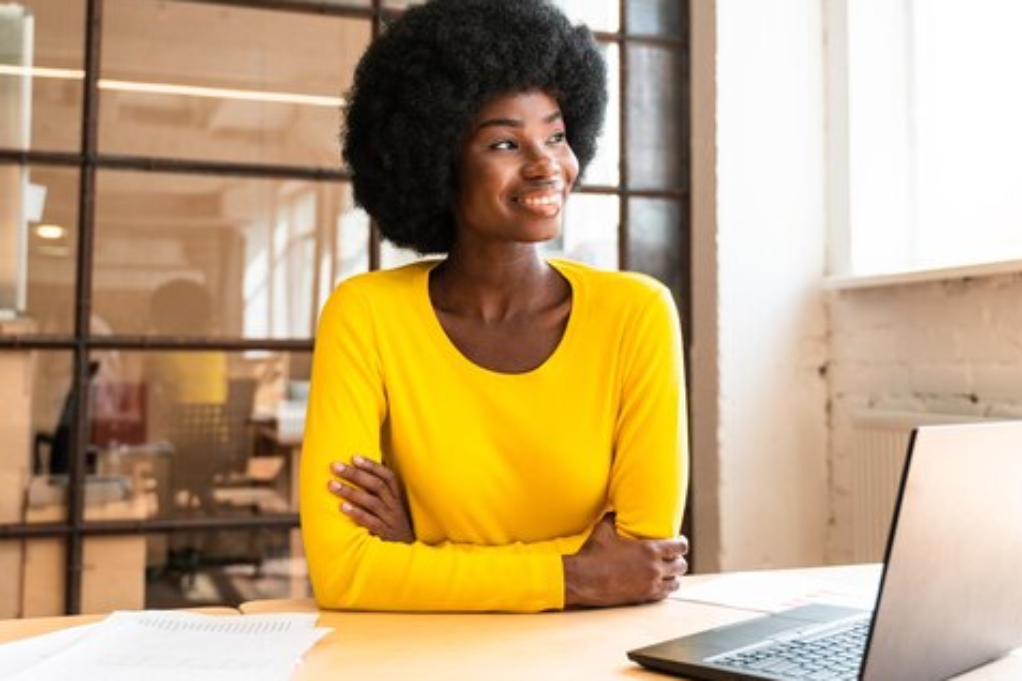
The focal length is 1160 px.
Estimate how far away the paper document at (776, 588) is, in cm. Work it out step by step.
Opposite edges: (675, 594), (877, 586)
Actual size ≈ 23.8 cm
Size in pixels = √((877 - 675)² + (594 - 586)²) = 202 px
Distance from the camera = focal length × actual size / size in pixels = 1160 × 23.8 / 202 = 136.7 cm
